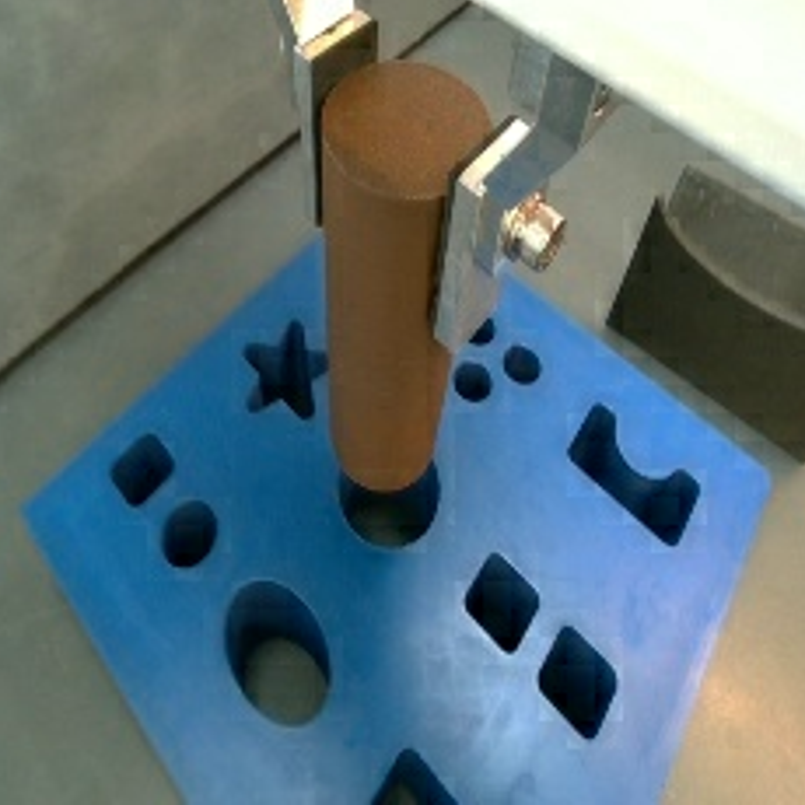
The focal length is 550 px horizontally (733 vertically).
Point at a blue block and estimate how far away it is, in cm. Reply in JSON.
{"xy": [551, 635], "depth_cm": 20.4}
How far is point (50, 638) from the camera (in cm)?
24.9
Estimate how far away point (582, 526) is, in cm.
22.5
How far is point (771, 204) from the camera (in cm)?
41.1
